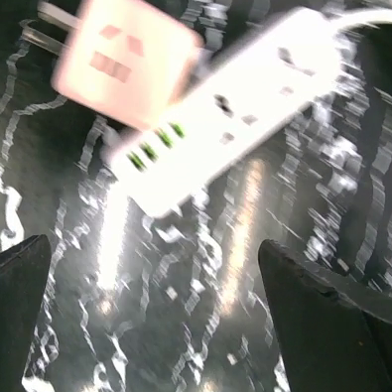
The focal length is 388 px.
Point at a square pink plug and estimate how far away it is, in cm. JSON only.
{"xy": [124, 54], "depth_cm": 18.6}
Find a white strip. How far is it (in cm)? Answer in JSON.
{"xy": [238, 105], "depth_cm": 23.7}
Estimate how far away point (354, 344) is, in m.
0.080
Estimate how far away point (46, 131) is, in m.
0.240
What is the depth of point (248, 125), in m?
0.242
